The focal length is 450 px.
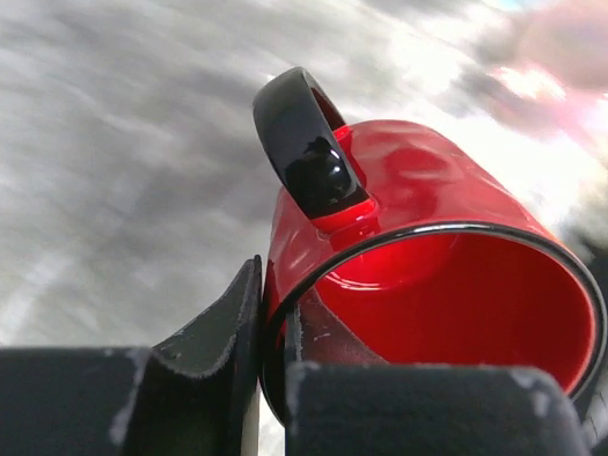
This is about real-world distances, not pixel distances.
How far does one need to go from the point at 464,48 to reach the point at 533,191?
138 mm

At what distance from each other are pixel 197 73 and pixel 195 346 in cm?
12.8

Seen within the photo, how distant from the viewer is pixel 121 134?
6.67 inches

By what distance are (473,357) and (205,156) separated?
128 mm

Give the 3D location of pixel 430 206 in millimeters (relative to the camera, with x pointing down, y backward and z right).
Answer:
(-5, -102, 28)

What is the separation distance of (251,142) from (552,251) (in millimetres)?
132

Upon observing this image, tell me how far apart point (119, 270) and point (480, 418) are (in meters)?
0.180

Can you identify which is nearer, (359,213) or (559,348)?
(359,213)

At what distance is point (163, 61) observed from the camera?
168mm

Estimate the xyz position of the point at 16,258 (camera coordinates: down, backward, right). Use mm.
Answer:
(11, -166, -107)

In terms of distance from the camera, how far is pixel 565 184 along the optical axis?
1.153 ft

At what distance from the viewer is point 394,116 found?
9.33 inches

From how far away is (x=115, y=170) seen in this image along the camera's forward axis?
0.568ft

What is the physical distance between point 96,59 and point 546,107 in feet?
0.914

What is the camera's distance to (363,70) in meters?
0.217

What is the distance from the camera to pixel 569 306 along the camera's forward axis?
125 mm

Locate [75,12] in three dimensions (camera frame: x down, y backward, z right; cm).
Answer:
(-7.2, -14.8, -7.7)

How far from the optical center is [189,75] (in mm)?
175

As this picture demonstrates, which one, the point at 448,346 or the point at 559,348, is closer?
the point at 559,348

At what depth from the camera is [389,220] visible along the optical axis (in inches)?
3.99

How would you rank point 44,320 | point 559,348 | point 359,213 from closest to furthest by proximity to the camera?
point 359,213 → point 559,348 → point 44,320

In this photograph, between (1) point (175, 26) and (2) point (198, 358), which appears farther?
(1) point (175, 26)

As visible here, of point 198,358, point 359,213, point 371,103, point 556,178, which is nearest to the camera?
point 198,358
